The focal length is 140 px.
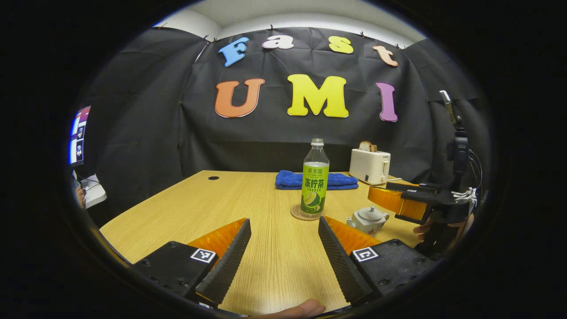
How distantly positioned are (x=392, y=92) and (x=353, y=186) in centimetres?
73.1

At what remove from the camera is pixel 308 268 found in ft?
0.50

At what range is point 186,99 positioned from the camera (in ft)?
2.15

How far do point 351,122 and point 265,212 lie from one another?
65.5cm

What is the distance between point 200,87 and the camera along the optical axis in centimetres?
66.2

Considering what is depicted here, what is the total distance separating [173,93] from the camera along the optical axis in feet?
1.87

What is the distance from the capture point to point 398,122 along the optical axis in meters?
0.62

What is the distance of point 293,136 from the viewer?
678 mm

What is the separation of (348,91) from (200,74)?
940mm

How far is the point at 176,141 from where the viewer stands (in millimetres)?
654

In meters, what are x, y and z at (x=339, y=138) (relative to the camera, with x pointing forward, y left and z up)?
(0.680, -0.294, 0.135)

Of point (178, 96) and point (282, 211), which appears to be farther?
point (178, 96)

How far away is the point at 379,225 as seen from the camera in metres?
0.19

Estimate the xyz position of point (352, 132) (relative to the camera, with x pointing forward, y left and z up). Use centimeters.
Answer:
(67.3, -37.1, 17.6)

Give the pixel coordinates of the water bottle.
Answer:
(315,181)

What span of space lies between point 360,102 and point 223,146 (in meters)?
0.81

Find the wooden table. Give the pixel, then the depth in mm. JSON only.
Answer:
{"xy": [199, 208], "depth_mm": 310}

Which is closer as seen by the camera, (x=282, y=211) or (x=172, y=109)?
(x=282, y=211)

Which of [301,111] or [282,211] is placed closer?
[282,211]
